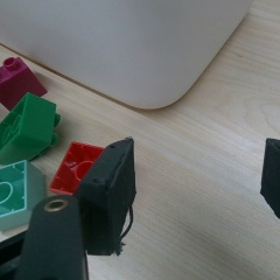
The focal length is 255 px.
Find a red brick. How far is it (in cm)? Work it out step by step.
Location: (75, 166)
Edges: (56, 192), (88, 145)
Size in the image = √((88 - 56)² + (192 - 145)²) = 57 px
True size ≈ 3.2 cm
Distance from the camera = focal length × true size / size in the image = 255 × 3.2 / 57 = 14.3 cm
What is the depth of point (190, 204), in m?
0.154
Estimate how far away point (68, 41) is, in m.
0.153
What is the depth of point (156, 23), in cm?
12.2
